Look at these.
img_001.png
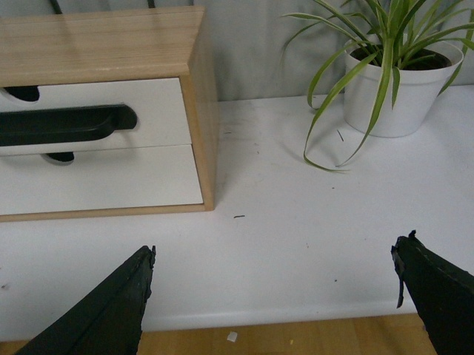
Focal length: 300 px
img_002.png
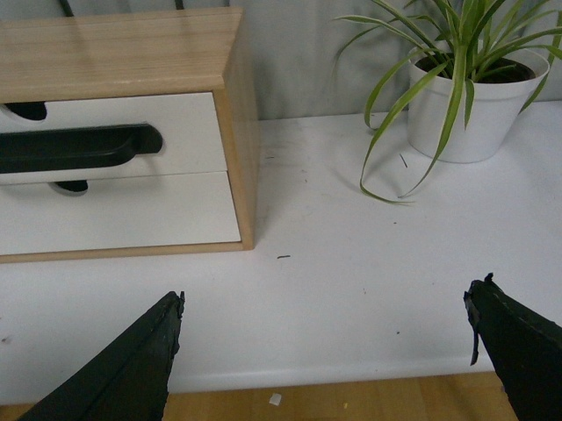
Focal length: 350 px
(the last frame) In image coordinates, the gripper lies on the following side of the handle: right.
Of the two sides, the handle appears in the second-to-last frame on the left.
